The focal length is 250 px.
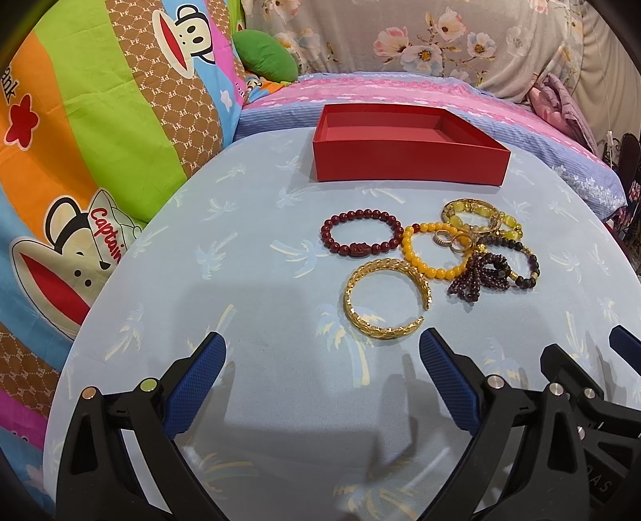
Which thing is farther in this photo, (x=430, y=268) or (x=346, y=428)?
(x=430, y=268)

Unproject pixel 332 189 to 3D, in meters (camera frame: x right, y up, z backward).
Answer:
(0.013, 0.076, -0.257)

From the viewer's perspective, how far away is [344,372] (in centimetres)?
12.5

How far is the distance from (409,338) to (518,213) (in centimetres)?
20.7

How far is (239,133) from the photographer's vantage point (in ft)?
1.731

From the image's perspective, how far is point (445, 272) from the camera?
0.160 metres

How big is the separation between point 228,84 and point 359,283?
55.3 centimetres

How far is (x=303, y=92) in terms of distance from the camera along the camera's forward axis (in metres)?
0.603

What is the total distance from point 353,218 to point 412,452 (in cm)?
18.4

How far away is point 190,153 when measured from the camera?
338 mm

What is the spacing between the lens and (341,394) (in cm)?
11.6

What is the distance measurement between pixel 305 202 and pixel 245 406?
0.192m

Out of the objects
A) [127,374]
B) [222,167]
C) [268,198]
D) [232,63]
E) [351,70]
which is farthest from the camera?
[351,70]

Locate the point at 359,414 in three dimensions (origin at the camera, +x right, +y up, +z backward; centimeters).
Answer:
(2.0, -7.8, -10.7)

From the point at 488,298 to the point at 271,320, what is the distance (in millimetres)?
151

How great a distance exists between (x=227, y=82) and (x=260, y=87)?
10.40 inches

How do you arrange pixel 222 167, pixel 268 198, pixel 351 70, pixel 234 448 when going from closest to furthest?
pixel 234 448 < pixel 268 198 < pixel 222 167 < pixel 351 70

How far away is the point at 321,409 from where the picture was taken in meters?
0.111

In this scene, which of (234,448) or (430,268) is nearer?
(234,448)

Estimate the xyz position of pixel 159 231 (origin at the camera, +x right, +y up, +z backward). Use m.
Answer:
(-0.183, 0.033, -0.238)

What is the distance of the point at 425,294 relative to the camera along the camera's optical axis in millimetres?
152

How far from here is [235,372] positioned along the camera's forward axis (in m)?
0.128

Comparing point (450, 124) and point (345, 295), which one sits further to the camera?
point (450, 124)
